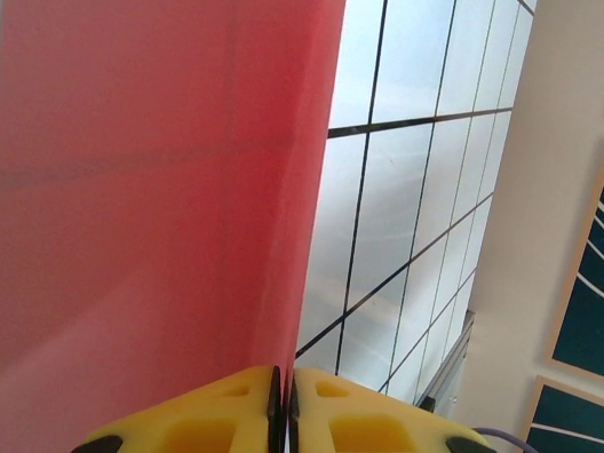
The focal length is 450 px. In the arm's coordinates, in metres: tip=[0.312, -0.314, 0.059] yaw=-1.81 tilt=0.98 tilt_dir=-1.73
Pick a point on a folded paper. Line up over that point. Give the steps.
Folded paper: pixel (143, 174)
Where the gripper would land: (130, 312)
Offset right in the image ≈ 0.009 m
Offset up in the image ≈ 0.035 m
Image right, in the arm's axes = (cos(yaw), sin(yaw)) = (cos(-1.81), sin(-1.81)) = (-0.237, -0.972)
Image up, in the arm's axes = (-sin(yaw), cos(yaw)) = (0.972, -0.237)
Move = offset right × image right + offset up × image up = 0.009 × (-0.237, -0.972) + 0.035 × (0.972, -0.237) = (0.032, -0.017) m
Target = tip + move = (0.312, -0.314) + (0.032, -0.017) = (0.344, -0.331) m
Distance to move = √(0.032² + (-0.017)²) = 0.036 m
Lined up before moving (within 0.02 m)? 0.036 ≥ 0.02, so no
